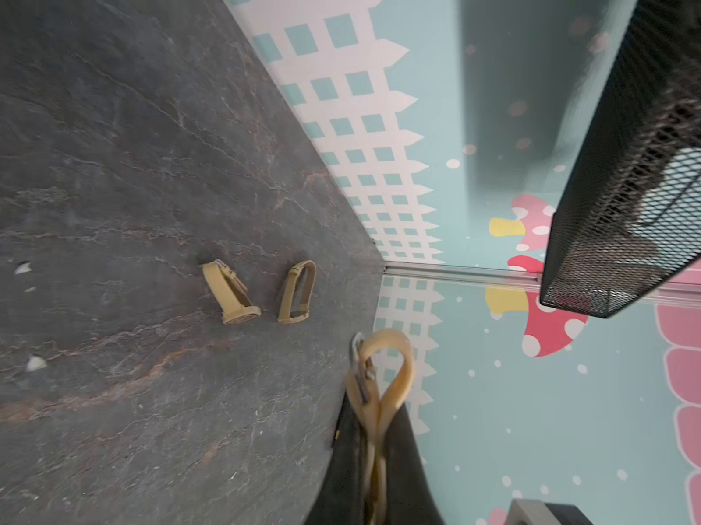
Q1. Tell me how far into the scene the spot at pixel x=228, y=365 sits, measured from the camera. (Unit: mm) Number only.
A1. 355

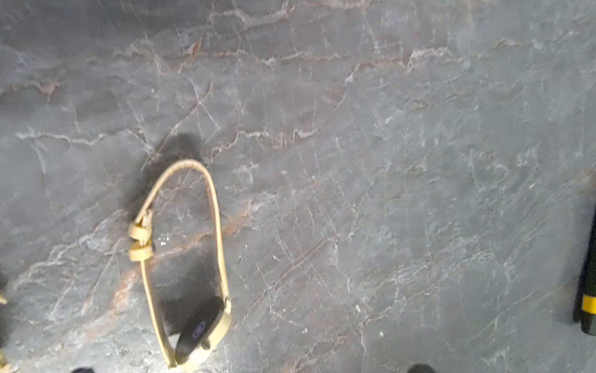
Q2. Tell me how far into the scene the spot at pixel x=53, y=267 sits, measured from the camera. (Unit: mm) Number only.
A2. 160

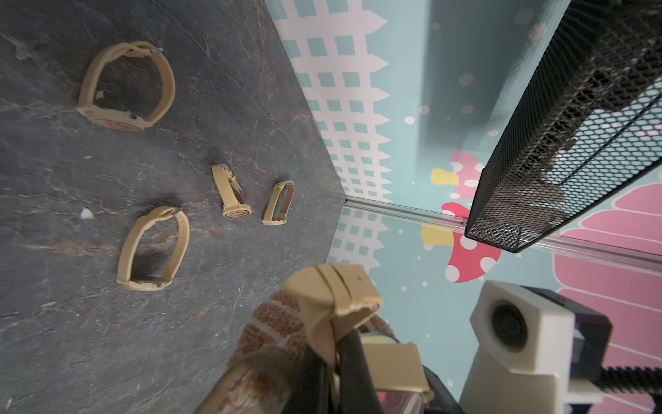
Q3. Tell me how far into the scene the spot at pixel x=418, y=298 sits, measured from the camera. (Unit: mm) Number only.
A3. 700

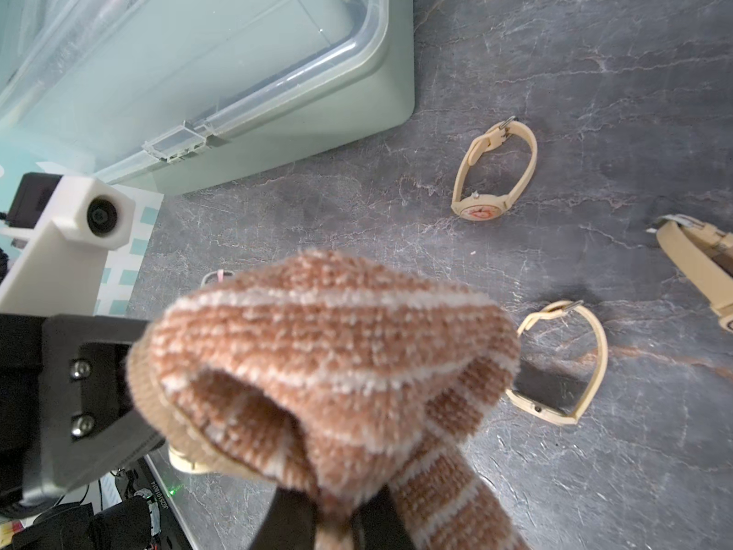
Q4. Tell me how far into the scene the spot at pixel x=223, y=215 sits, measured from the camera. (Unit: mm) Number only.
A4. 459

